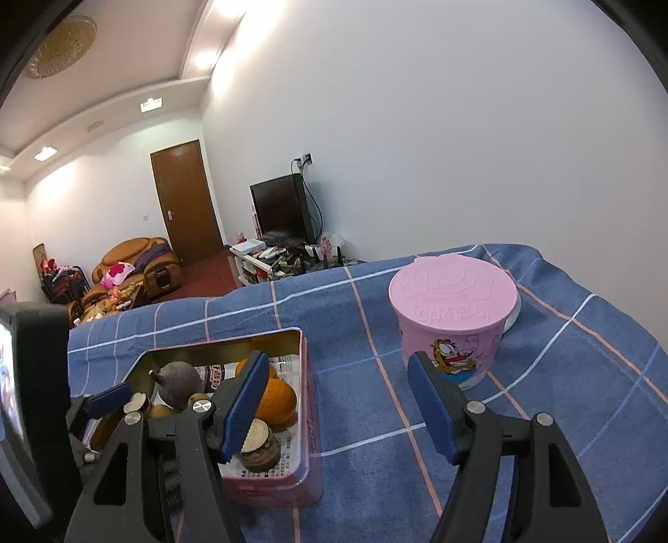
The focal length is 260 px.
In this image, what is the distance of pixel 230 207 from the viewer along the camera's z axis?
3.27 metres

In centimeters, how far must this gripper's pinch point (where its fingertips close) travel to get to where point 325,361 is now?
13.1

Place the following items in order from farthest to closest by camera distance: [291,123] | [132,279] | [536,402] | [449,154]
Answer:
[132,279] → [291,123] → [449,154] → [536,402]

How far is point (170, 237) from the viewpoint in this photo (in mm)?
3529

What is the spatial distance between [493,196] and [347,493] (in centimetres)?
91.0

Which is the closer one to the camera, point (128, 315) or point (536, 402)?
point (536, 402)

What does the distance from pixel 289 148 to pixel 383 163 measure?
0.86 metres

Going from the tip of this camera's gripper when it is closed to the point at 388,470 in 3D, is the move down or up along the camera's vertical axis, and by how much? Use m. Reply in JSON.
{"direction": "down", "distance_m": 0.086}

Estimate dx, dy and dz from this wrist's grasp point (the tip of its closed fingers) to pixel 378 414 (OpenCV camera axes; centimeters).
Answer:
(3.2, 6.4, 5.6)

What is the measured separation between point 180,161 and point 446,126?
4.23m

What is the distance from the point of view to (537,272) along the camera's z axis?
0.21 m

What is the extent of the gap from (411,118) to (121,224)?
4244 mm

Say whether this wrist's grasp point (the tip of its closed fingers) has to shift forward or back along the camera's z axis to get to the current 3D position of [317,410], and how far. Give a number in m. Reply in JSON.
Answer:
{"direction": "forward", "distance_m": 0.068}

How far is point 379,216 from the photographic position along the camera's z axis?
1208mm

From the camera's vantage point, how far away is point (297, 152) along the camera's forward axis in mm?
1535

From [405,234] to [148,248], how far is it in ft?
11.74

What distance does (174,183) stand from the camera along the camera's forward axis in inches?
131.98

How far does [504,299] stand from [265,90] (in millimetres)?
2185

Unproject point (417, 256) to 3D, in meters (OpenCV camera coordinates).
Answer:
(0.100, -0.039, 0.305)

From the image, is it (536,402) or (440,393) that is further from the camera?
(536,402)

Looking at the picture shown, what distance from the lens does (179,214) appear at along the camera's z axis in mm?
3557

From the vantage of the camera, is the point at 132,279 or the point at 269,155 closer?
the point at 269,155

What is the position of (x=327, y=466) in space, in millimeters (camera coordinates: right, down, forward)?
(-6, 126, 149)

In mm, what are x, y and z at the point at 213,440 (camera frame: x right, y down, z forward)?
(-38, 48, 63)

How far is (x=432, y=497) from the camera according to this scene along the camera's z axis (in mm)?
112

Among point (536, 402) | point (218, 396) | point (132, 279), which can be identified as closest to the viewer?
point (218, 396)

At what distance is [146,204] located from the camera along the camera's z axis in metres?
3.12
